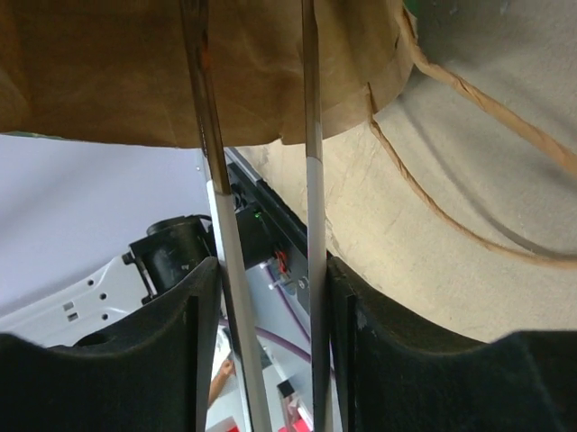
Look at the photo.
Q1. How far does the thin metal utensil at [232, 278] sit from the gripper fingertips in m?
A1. 0.025

